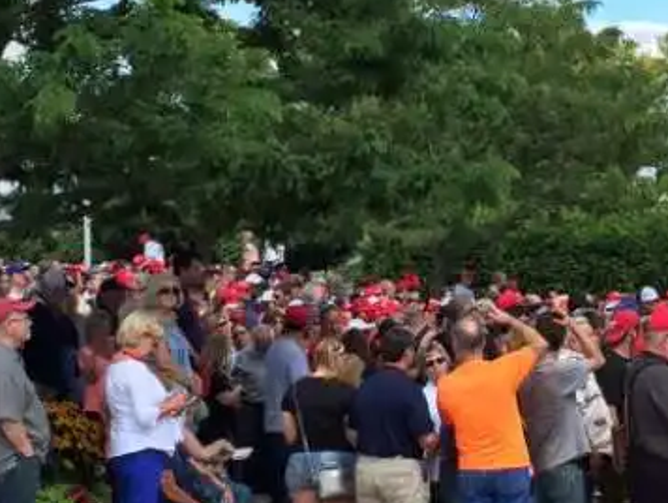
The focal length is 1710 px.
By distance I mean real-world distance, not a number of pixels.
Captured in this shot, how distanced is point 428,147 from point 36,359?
12.2ft

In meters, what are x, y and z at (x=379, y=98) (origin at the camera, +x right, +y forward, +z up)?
(0.35, 13.12, 1.17)

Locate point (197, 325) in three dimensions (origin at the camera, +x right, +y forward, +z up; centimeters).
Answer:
(-103, 1311, -56)

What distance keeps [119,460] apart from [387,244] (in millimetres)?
23655

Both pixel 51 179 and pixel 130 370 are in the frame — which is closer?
pixel 130 370

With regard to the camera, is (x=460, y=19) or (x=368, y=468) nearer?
(x=368, y=468)

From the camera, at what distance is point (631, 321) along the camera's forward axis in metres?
10.7

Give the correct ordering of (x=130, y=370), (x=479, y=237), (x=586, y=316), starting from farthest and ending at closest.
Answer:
1. (x=479, y=237)
2. (x=586, y=316)
3. (x=130, y=370)

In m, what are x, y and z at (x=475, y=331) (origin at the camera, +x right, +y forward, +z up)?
(0.79, 9.56, -0.45)

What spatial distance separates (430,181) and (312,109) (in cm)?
101

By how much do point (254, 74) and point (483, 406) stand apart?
294cm

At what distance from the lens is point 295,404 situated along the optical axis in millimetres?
10152

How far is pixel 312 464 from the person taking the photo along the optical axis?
10047mm

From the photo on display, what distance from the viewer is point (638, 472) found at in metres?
9.15

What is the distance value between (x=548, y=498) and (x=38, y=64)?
4117 mm

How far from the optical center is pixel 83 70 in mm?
10802

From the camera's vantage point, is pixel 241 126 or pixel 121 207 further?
pixel 121 207

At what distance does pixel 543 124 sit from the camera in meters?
32.4

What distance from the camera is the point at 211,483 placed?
34.8 ft

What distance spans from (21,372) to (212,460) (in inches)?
67.0

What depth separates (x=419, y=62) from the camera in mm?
12941

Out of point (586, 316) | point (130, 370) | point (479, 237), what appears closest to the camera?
point (130, 370)

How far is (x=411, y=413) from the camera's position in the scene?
9.62 m
